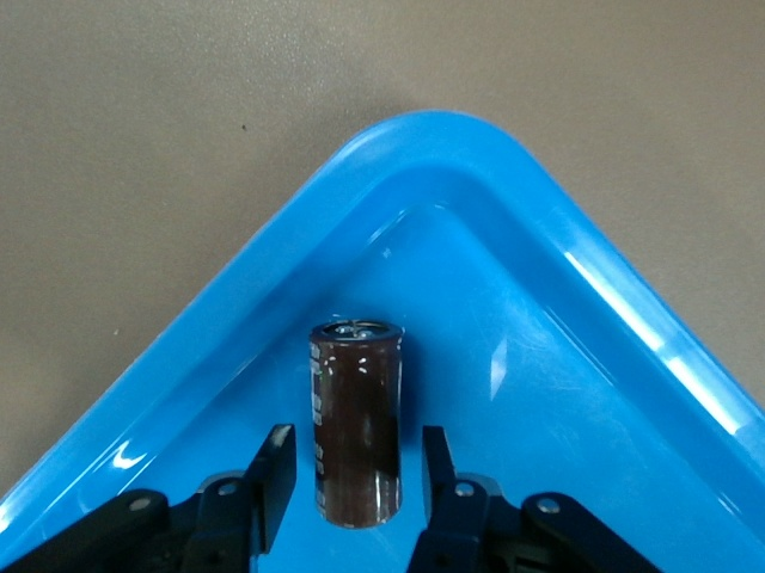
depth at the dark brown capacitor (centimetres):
13.9
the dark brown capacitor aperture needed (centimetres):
2.6
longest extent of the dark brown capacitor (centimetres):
6.6
